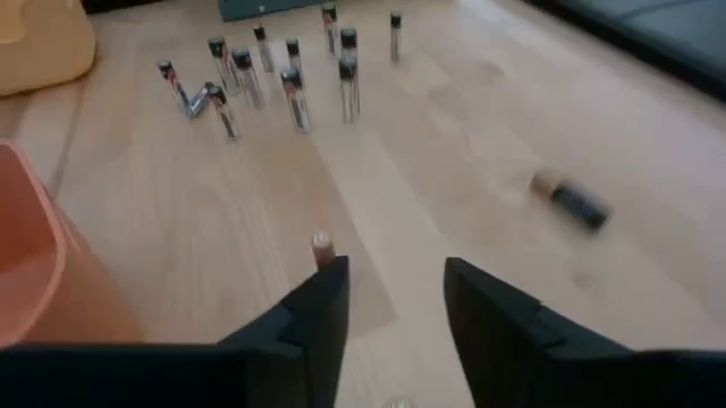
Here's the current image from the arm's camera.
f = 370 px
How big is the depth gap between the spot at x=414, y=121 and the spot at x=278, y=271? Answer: My estimate is 8.4cm.
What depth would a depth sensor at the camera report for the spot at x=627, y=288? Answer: Approximately 18.9cm.
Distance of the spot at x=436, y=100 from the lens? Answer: The depth is 31.2cm.
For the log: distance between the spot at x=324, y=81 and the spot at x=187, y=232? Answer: Around 18.9cm, point to point.
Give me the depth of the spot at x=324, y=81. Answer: That's 34.4cm.
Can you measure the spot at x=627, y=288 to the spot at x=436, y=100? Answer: That's roughly 19.6cm.
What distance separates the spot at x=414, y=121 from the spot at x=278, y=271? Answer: I get 16.1cm.
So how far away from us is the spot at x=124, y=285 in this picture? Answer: Depth: 21.1cm.
